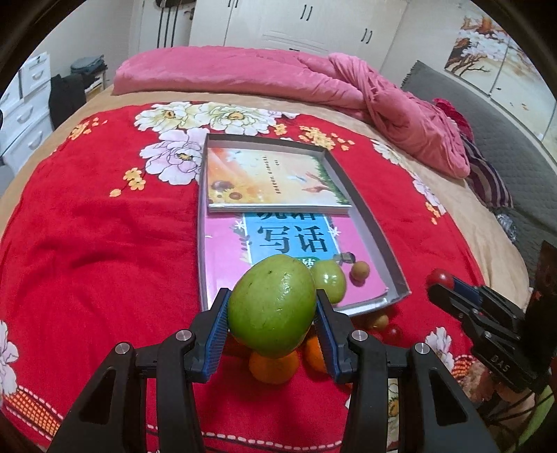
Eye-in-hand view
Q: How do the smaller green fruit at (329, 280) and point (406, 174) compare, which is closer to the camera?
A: smaller green fruit at (329, 280)
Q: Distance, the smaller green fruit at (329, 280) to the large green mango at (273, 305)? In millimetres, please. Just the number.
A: 115
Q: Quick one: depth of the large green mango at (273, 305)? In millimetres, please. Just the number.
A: 90
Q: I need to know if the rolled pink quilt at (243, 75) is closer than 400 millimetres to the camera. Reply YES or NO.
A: NO.
